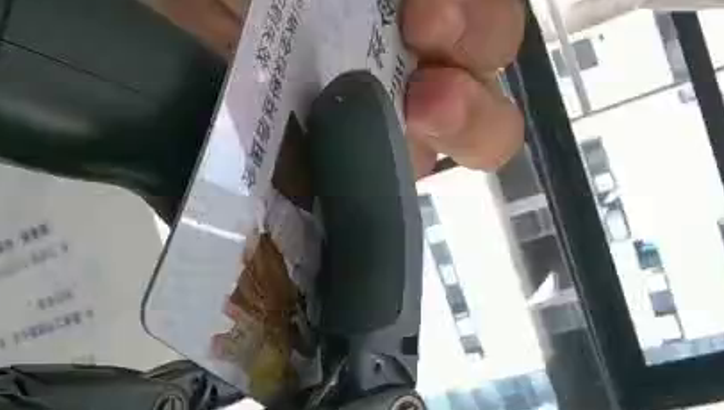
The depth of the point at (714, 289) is 9.4 ft.
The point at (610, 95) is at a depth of 9.9 ft.
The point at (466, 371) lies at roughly 11.4 ft from the camera.
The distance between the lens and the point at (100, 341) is 9.7 ft.
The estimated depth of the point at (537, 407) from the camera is 11.0 ft.
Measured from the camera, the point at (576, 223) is 9.9 ft away.
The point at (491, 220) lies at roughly 11.0 ft from the camera.
